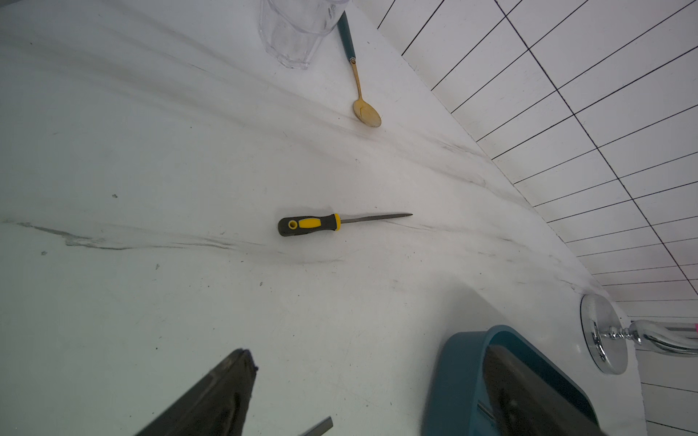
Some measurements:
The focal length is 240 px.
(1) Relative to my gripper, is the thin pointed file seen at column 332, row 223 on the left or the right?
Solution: Left
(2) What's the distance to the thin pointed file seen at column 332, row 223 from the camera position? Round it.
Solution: 0.25 metres
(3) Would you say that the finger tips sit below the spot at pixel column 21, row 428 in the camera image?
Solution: No
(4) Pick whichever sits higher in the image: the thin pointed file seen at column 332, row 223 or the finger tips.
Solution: The thin pointed file seen at column 332, row 223
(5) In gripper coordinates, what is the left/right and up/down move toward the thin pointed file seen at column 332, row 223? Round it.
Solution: Left 0.03 metres, down 0.03 metres
